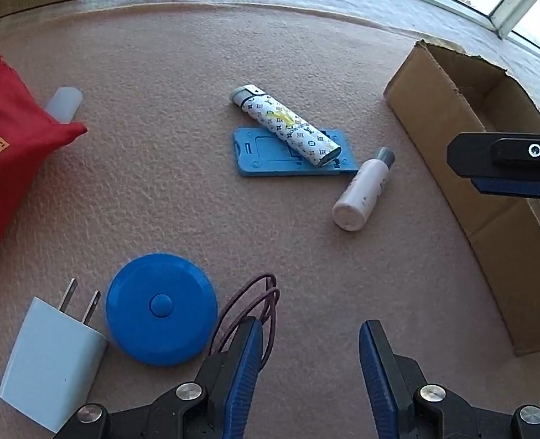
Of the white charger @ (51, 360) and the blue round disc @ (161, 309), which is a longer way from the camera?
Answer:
The blue round disc.
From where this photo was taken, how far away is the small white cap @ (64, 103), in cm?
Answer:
18 centimeters.
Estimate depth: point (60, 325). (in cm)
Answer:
11 centimeters.
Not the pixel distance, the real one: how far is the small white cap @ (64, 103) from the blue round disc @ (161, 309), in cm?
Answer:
14 centimeters.
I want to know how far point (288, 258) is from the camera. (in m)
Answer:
0.18 meters.
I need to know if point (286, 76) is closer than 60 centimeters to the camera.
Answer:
Yep.
